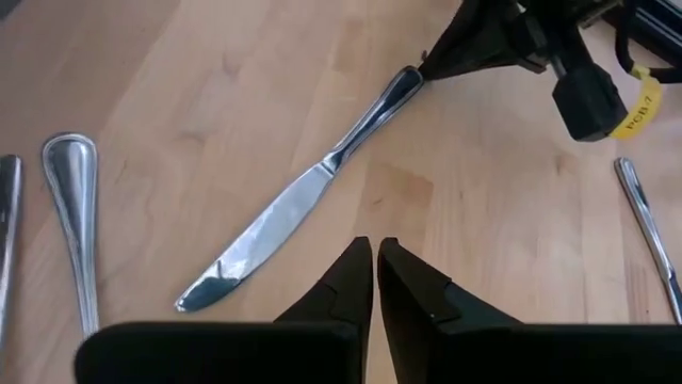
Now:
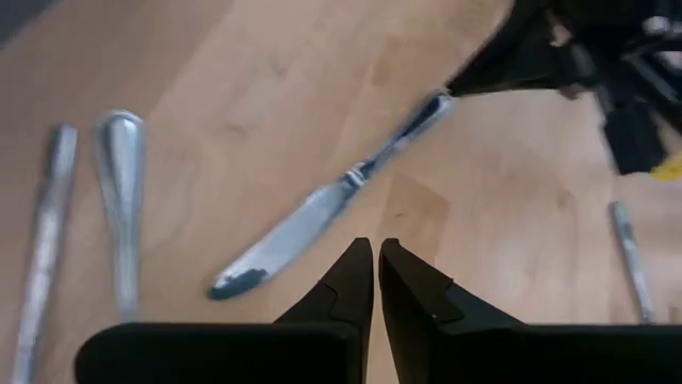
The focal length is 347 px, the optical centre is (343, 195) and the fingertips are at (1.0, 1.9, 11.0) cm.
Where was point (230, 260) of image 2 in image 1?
[197, 272]
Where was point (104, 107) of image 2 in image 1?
[49, 132]
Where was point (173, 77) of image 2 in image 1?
[120, 92]
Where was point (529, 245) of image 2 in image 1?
[526, 216]
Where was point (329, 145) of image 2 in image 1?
[294, 139]
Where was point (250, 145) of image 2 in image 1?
[210, 151]
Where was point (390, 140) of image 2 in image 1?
[360, 125]
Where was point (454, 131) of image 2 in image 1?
[431, 106]
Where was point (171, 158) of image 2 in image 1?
[126, 176]
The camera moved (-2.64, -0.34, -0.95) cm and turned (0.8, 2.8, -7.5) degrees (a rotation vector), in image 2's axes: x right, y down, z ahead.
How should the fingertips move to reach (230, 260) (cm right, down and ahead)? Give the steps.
Match in image 1: (197, 272)
Lens distortion: small
With the camera's turn undone = (197, 272) rotated by (-0.8, -2.8, 7.5) degrees = (167, 258)
Shift in x = 167 - 230 = -63 px
Pixels from centre = 167 - 343 = -176 px
Depth = (focal length × move right - pixels from centre × move ahead) / shift = (347 × (-2.64) - (-176) × (-0.95)) / (-63) = (-916.08 - 167.2) / (-63) = -1083.28 / (-63) = 17.2 cm
Right of the camera = (x - centre x) × depth / focal length = (230 - 343) × 17.2 / 347 = -5.6 cm
Down from the camera = (y - centre y) × depth / focal length = (260 - 195) × 17.2 / 347 = 3.2 cm
Offset = (right, down, depth) - fingertips = (-5.6, 3.2, 17.2) - (1.0, 1.9, 11.0) = (-6.6, 1.3, 6.2) cm
Between the fingers? no
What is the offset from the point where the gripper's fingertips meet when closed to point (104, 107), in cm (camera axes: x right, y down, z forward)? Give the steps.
Match in image 1: (49, 132)
Lens distortion: small
With the camera's turn undone = (49, 132) rotated by (-0.8, -2.8, 7.5) degrees = (31, 94)
Shift in x = 31 - 104 = -73 px
Pixels from centre = 31 - 343 = -312 px
Depth = (focal length × move right - pixels from centre × move ahead) / shift = (347 × (-2.64) - (-312) × (-0.95)) / (-73) = (-916.08 - 296.4) / (-73) = -1212.48 / (-73) = 16.6 cm
Right of the camera ≈ -11.6 cm
Down from the camera ≈ -4.3 cm
Offset = (right, down, depth) - fingertips = (-11.6, -4.3, 16.6) - (1.0, 1.9, 11.0) = (-12.6, -6.2, 5.6) cm
Between the fingers? no
